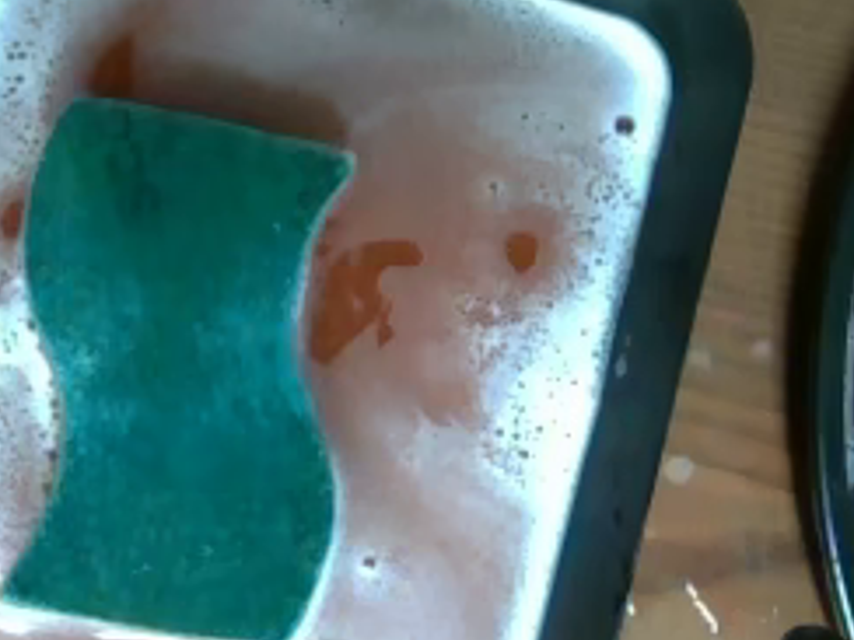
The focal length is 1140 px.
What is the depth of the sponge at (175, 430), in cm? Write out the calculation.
Real span: about 12.2 cm
Edges: (162, 632), (197, 112)
Apparent span = sqrt((197 - 162)^2 + (632 - 112)^2) = 521 px
Distance from the camera = focal length * real span / apparent span = 1140 * 12.2 / 521 = 26.7 cm
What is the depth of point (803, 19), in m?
0.307
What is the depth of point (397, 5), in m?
0.287
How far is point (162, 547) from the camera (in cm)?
26.4
